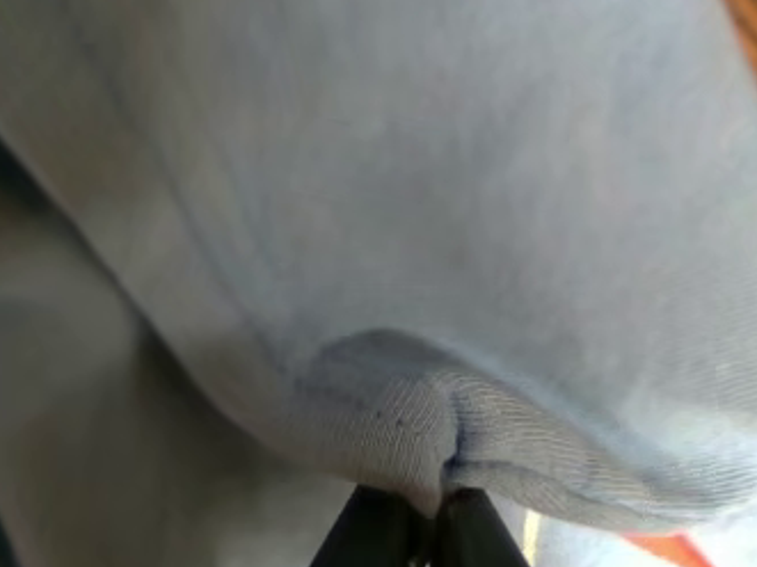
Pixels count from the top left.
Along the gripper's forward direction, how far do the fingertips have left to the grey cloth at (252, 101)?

0.7 centimetres

